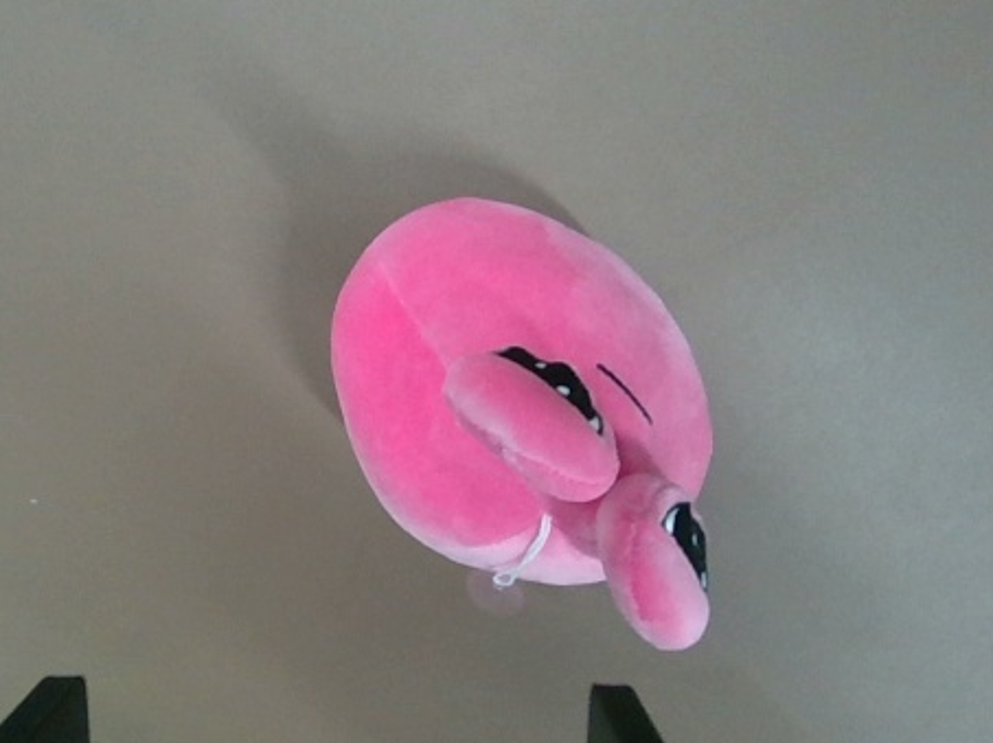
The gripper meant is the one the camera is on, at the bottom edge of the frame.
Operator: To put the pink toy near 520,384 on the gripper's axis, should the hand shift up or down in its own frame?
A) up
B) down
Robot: A) up
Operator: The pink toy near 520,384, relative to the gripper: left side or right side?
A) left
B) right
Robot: B) right
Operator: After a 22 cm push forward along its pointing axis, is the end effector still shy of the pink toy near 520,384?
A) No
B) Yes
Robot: A) No
